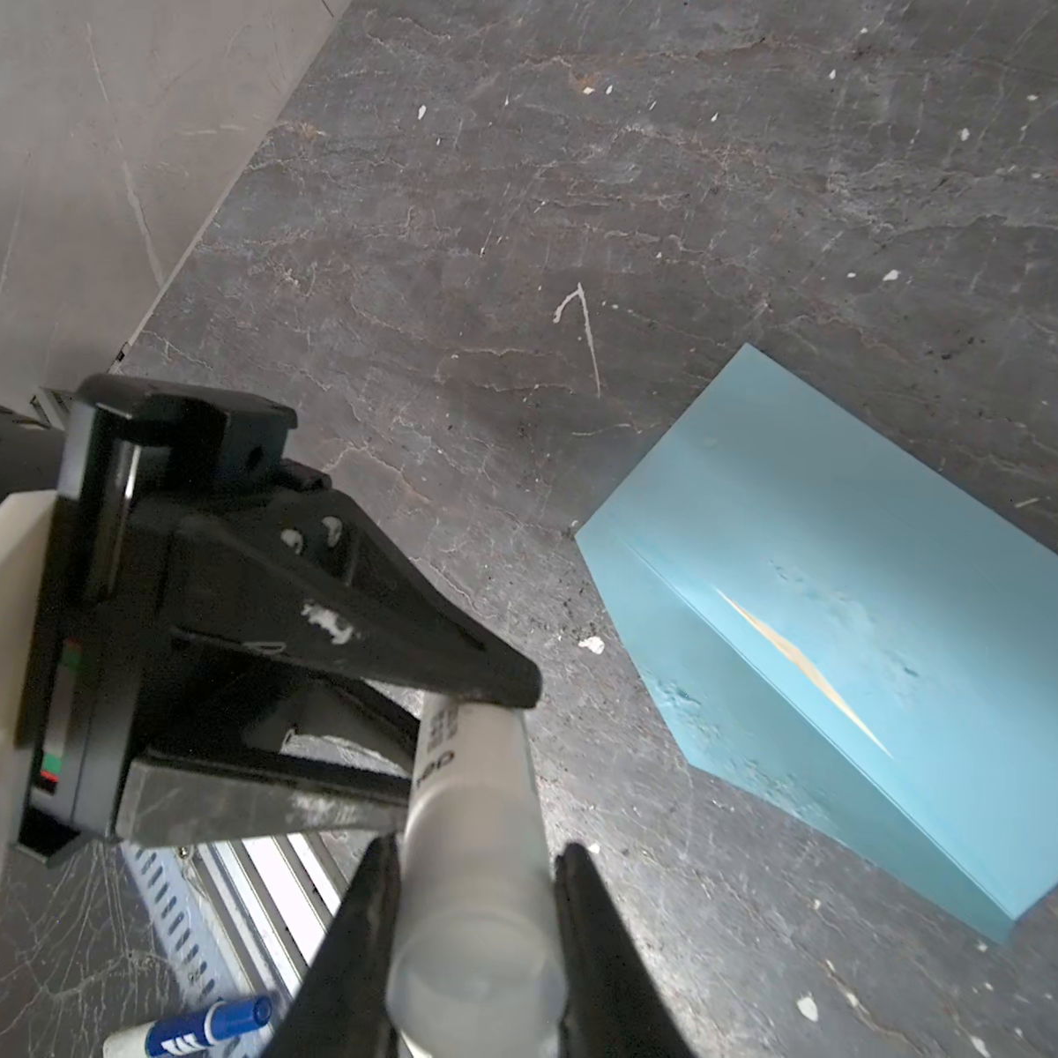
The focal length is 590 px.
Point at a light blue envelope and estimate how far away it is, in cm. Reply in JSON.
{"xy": [958, 597], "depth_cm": 24.4}
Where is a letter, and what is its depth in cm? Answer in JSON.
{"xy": [800, 667], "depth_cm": 26.4}
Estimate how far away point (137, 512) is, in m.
0.115
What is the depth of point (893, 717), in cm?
24.5
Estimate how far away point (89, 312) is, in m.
0.582
